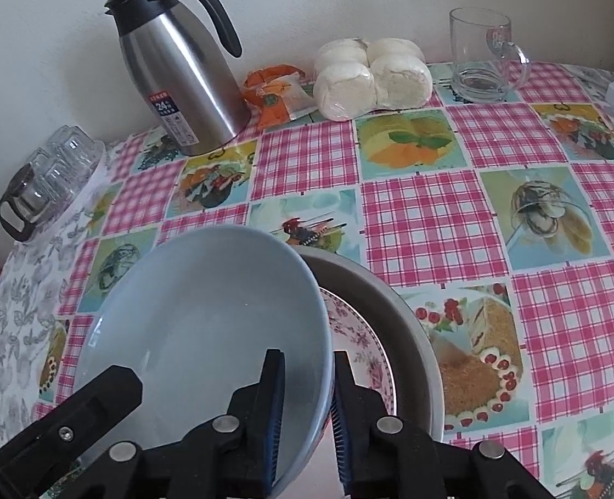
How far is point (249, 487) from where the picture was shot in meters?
0.059

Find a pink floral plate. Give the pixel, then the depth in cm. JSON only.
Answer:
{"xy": [365, 351], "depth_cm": 20.1}

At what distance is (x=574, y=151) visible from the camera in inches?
11.31

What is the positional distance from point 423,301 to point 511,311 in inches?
2.93

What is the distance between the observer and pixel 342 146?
37.7 cm

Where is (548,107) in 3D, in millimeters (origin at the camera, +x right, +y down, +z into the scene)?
(323, -197, 338)

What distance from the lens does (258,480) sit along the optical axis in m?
0.059

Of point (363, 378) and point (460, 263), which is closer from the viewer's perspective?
point (363, 378)

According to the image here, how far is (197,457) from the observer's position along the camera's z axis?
0.202 ft

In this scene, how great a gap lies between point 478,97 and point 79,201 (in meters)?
0.658

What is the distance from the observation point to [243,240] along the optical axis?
0.132m

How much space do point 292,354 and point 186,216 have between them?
1.032ft

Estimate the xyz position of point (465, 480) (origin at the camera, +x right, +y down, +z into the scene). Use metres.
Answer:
(0.038, 0.053, 0.059)

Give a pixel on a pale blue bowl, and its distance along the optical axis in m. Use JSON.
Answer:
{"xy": [206, 318], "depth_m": 0.146}

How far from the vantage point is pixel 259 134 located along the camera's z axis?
0.446 metres

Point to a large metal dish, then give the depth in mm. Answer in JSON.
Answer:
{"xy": [415, 346], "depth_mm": 182}

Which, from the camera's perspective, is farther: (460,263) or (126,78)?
(126,78)

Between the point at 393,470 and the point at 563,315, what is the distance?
24.0cm

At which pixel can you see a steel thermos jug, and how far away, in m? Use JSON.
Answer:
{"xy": [179, 60], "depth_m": 0.354}

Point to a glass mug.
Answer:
(486,49)

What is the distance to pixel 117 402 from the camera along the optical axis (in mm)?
98

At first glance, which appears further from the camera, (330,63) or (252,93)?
(252,93)
